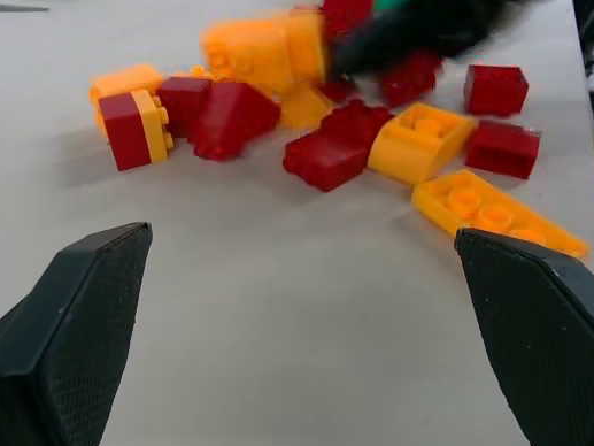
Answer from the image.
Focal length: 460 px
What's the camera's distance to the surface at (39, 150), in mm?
The surface at (39, 150) sits about 273 millimetres away.
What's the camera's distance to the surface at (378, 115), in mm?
The surface at (378, 115) sits about 251 millimetres away.
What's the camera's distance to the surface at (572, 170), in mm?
The surface at (572, 170) sits about 246 millimetres away.
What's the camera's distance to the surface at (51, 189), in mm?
The surface at (51, 189) sits about 242 millimetres away.
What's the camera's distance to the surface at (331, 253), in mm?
The surface at (331, 253) sits about 200 millimetres away.
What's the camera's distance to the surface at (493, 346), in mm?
The surface at (493, 346) sits about 89 millimetres away.
